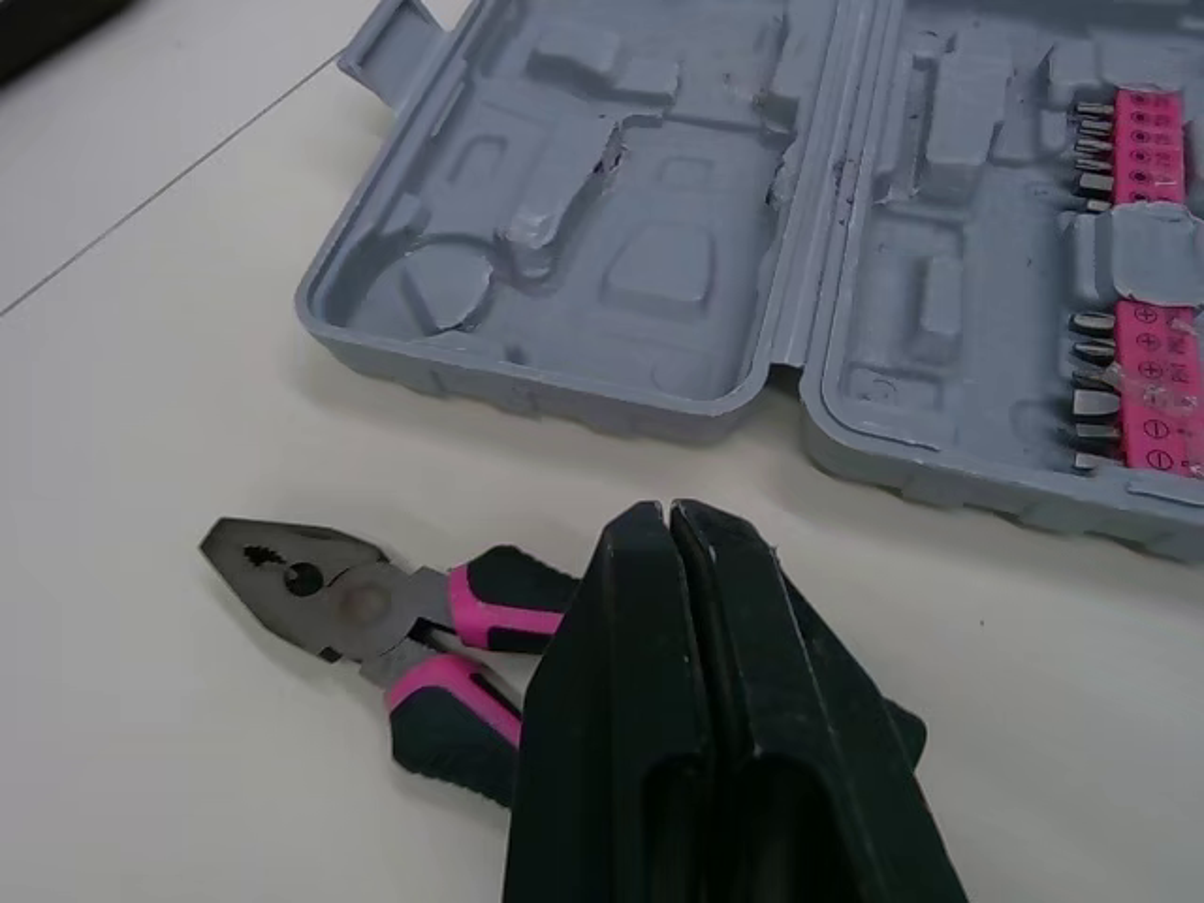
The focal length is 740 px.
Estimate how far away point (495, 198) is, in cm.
21.3
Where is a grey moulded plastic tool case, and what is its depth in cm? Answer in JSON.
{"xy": [625, 207], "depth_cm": 21.3}
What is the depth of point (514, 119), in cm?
23.0
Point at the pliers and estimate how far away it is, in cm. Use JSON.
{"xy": [315, 584], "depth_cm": 15.7}
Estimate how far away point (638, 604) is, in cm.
6.9
